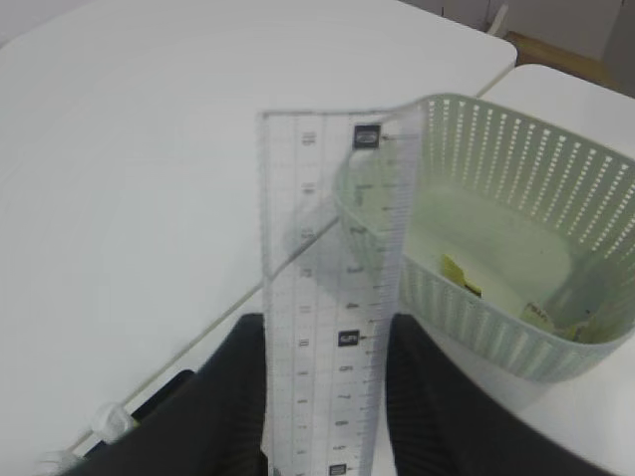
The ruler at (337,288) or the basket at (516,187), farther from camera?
The basket.

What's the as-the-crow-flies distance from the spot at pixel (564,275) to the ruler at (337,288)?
0.323m.

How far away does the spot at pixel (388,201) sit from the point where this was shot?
0.102m.

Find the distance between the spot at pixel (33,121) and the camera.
0.582m.

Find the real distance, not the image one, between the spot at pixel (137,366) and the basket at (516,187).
0.332m.

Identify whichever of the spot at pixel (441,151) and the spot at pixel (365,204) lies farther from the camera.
The spot at pixel (441,151).

